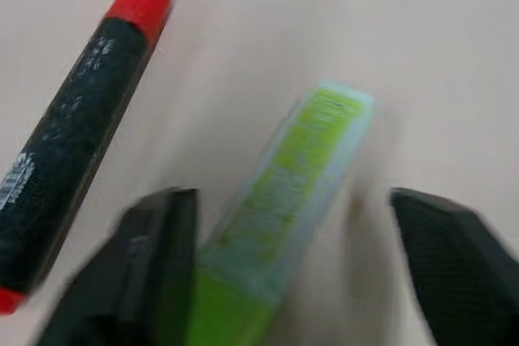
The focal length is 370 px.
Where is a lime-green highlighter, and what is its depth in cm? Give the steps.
Location: (250, 258)
Edges: (223, 216), (302, 256)
Size in pixels = sqrt((302 - 223)**2 + (256 - 216)**2) = 89 px
True size ~ 2.5 cm
Depth = focal length * true size / size in pixels = 370 * 2.5 / 89 = 10.4 cm
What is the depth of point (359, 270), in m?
0.112
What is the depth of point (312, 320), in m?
0.103
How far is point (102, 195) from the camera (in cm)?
11.7
